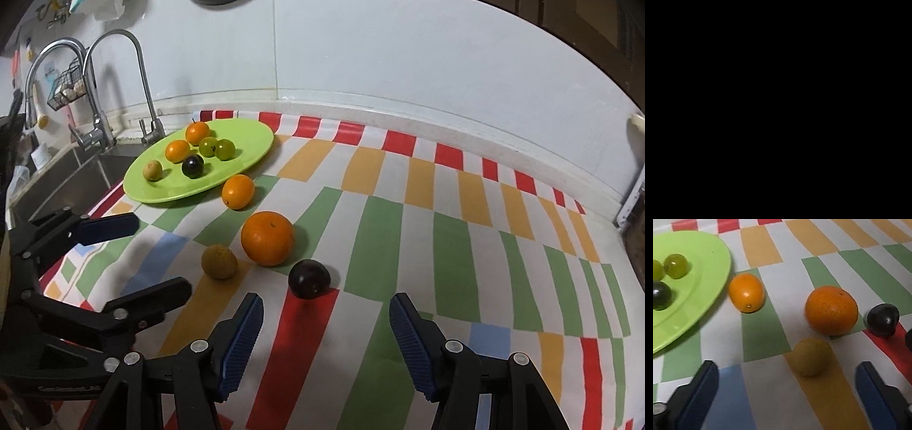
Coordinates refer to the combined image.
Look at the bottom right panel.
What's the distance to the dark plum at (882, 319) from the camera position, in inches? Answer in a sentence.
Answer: In camera coordinates, the dark plum at (882, 319) has a depth of 6.4 inches.
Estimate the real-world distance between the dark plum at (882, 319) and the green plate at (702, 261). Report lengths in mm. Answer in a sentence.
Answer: A string stretched from the dark plum at (882, 319) to the green plate at (702, 261) would measure 197 millimeters.
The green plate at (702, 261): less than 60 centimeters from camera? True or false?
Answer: true
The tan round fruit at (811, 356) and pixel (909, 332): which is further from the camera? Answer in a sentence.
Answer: Between the tan round fruit at (811, 356) and pixel (909, 332), the more distant from the lens is the tan round fruit at (811, 356).
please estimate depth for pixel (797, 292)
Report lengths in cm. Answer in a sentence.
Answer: Pixel (797, 292) has a depth from the camera of 21.2 centimeters.
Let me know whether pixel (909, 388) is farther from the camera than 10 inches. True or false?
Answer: false
